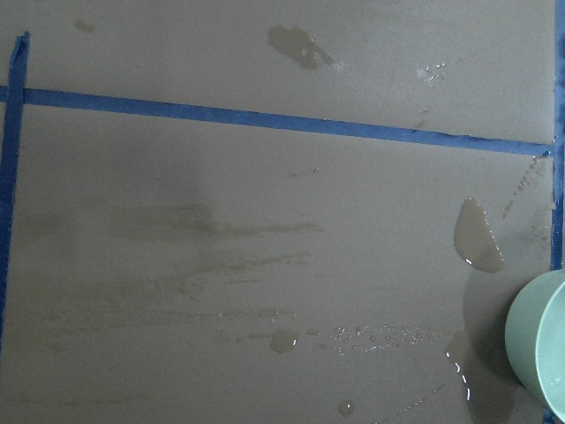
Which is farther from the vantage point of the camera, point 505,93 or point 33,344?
point 505,93

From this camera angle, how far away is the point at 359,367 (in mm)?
291

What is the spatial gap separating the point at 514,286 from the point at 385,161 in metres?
0.14

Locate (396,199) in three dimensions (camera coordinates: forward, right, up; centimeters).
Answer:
(30.0, 8.3, 1.1)

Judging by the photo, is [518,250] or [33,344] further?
[518,250]

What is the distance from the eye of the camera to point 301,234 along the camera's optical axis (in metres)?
0.29

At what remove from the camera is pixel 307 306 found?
286 mm

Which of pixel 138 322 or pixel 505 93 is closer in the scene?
pixel 138 322

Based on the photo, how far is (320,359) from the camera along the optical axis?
0.29 m

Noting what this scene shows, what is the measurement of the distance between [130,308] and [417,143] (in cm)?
23.1

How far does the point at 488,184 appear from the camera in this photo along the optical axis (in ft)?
1.03

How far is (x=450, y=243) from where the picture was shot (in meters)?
0.31

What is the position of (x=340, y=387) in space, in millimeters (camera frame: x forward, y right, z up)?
(288, 40, -121)

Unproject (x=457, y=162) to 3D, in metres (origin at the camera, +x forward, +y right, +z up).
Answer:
(0.310, 0.132, 0.039)

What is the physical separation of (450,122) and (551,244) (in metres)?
0.13

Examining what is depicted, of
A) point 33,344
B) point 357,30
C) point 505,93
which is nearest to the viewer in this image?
point 33,344

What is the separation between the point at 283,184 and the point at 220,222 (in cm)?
5.1

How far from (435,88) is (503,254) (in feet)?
0.45

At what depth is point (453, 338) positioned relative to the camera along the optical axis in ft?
1.00

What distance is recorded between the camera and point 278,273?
0.927 ft

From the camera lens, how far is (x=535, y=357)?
0.880ft

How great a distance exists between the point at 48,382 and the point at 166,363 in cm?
7.1

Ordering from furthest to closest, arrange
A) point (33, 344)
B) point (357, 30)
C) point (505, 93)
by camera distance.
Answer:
point (505, 93), point (357, 30), point (33, 344)
